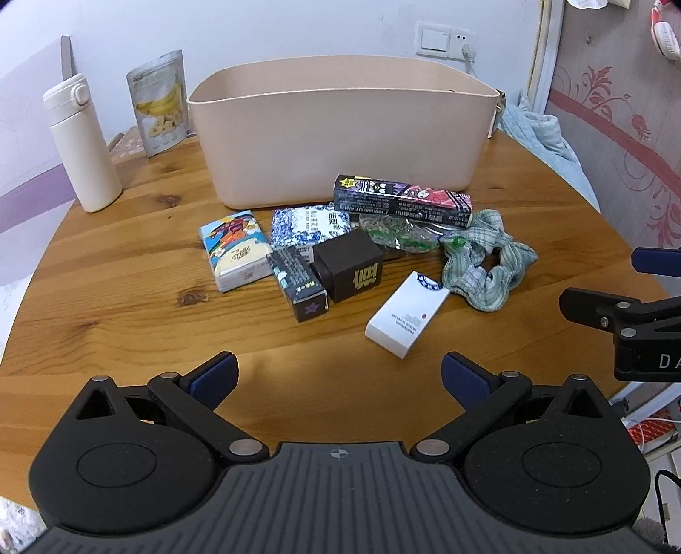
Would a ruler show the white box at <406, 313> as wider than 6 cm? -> No
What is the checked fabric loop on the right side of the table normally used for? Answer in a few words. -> Tying back hair
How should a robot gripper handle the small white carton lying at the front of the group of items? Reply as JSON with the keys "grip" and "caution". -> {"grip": "Close the jaws gently on its two long sides", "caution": "Avoid squeezing hard, as the thin carton could crush"}
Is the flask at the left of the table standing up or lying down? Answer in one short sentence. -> The flask is standing upright.
